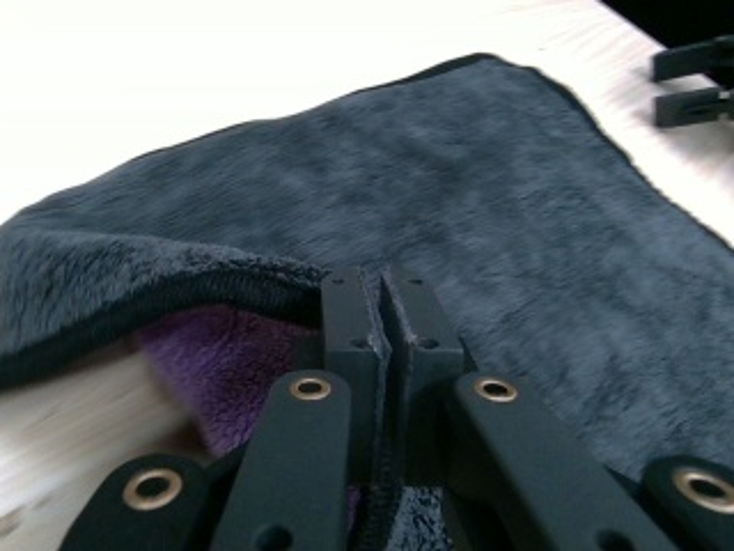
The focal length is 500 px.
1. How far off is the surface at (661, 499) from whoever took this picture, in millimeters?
57 mm
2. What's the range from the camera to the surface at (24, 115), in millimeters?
203 mm
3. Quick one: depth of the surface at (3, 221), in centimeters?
17.3 cm
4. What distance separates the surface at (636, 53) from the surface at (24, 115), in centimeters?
49.4 cm
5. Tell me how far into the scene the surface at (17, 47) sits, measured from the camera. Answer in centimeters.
22.5 cm
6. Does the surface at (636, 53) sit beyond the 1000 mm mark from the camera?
Nope
